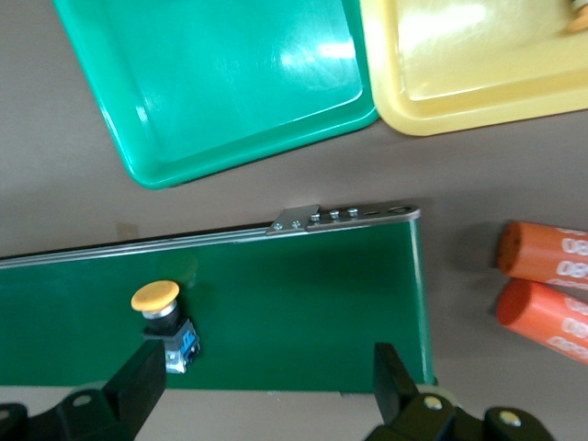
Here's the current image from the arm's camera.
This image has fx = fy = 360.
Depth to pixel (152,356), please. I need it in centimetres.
about 13.7 centimetres
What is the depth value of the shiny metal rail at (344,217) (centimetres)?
about 26.8 centimetres
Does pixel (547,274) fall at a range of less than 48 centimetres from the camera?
yes
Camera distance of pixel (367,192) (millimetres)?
about 318 millimetres
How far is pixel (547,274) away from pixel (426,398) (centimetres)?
about 22.0 centimetres
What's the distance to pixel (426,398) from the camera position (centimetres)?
about 10.6 centimetres
